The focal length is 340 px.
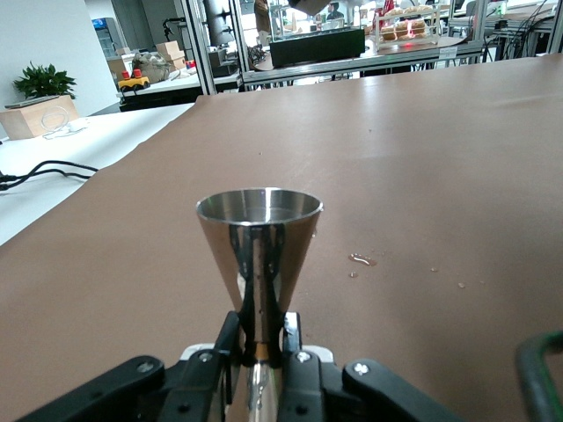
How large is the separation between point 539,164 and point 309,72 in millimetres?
1443

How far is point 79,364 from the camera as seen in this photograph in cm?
26.3

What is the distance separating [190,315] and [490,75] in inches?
41.10

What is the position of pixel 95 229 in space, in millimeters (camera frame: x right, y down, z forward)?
(-255, 21, 458)

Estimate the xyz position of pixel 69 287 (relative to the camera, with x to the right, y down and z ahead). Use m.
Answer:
(-0.224, 0.076, 0.353)

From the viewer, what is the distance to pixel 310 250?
1.156 ft

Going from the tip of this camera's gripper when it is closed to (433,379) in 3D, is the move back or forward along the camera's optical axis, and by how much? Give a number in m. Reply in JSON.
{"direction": "forward", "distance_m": 0.050}

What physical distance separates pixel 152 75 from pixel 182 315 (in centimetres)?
202.8

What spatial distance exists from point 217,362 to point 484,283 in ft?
0.81

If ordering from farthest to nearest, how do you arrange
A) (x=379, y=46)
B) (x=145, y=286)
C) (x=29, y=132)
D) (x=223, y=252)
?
(x=379, y=46), (x=29, y=132), (x=145, y=286), (x=223, y=252)

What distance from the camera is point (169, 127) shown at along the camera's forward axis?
0.94 metres

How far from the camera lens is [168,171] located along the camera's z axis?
618 millimetres

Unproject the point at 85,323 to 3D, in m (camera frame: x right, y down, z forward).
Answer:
(-0.177, 0.097, 0.302)

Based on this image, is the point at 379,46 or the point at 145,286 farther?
the point at 379,46

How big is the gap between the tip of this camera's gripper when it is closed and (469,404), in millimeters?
133

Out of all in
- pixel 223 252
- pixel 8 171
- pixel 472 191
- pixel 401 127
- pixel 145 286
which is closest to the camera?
pixel 223 252

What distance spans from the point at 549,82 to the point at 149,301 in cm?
97.2

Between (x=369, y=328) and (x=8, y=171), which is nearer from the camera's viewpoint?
(x=369, y=328)

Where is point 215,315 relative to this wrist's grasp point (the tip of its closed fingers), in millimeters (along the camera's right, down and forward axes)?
(-48, 23, 125)

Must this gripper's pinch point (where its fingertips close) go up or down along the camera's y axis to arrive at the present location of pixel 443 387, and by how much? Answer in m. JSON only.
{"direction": "down", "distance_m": 0.045}

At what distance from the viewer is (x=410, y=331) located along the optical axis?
9.75 inches

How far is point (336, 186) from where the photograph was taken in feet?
1.55

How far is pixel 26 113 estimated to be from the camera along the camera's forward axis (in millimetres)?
1090

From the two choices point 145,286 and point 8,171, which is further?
point 8,171

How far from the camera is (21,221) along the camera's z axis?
1.749 ft

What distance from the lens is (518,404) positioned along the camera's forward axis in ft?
0.64

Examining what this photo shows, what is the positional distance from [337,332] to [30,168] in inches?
34.08
